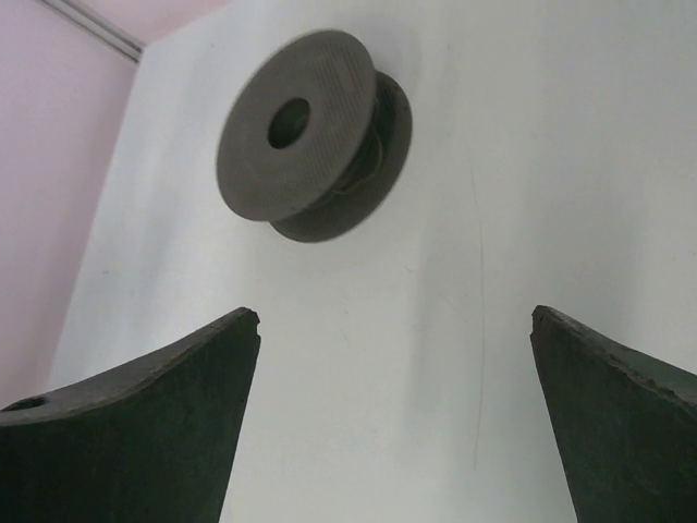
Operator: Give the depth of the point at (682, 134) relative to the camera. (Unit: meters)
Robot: 0.30 meters
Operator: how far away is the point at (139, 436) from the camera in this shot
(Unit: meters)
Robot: 0.08 meters
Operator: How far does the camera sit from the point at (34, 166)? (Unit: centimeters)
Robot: 79 centimeters
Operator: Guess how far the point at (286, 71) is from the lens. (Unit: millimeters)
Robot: 475 millimeters
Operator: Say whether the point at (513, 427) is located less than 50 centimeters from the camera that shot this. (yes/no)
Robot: yes
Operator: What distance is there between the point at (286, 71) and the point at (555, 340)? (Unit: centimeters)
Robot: 43 centimeters
